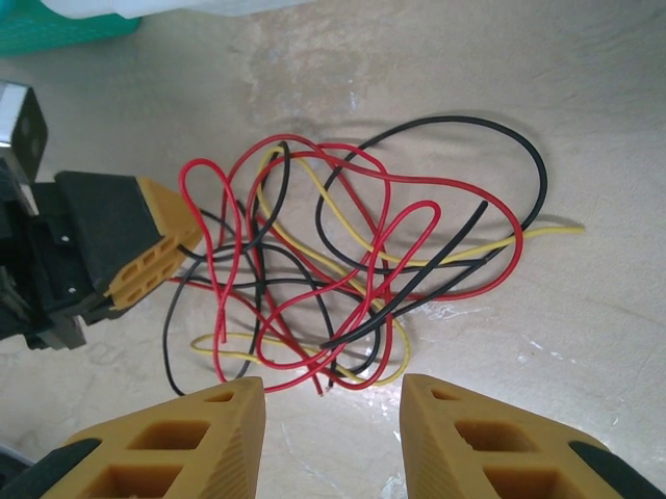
What is the distance between the camera and pixel <502, 126>? Roughly is fine. Tell me briefly.
Answer:
Maybe 20cm.
What's the camera's distance to pixel <335, 445>? Roughly is fine. Tell me briefly.
Answer:
That's 26cm.
Give me the depth of pixel <71, 248>. Roughly is fine. Tell me briefly.
Answer:
18cm from the camera.
Depth reading at pixel <417, 211>? Roughly is fine. Tell me briefly.
Answer:
Roughly 23cm.
Who is nearer to the camera, pixel <304, 130> or pixel <57, 452>? Tell me briefly.
Answer:
The nearer one is pixel <57, 452>.
Range to pixel <547, 167>? Roughly is fine. Tell me briefly.
Answer:
Roughly 20cm from the viewpoint.
